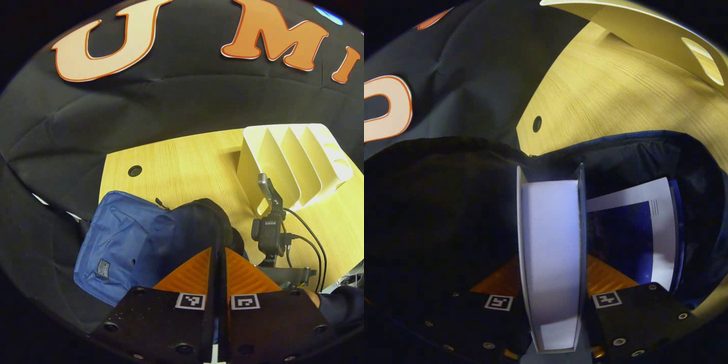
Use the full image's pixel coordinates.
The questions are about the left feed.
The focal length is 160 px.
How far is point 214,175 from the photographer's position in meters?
0.561

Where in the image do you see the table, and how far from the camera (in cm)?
(195, 166), 59.7 cm

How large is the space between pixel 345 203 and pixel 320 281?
0.380 meters

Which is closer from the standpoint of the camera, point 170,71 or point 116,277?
point 116,277

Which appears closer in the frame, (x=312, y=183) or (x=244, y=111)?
(x=312, y=183)

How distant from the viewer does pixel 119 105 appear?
45.5 centimetres

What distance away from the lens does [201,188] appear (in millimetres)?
538

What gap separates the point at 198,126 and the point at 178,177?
24.7 cm

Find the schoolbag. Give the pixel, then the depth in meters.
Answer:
(129, 243), 0.337 meters

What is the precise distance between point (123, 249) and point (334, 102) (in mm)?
1100

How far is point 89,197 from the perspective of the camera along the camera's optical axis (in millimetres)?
791

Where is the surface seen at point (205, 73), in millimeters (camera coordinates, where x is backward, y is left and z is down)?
(-376, -47, -364)

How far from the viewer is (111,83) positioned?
0.361 meters

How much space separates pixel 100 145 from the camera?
60.4 cm

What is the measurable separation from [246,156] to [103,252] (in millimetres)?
470

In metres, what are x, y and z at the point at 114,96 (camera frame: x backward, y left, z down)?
(-0.415, 0.227, -0.299)

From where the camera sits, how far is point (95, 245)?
326 millimetres

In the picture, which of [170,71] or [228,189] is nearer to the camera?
[170,71]

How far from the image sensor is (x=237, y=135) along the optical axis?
671 mm
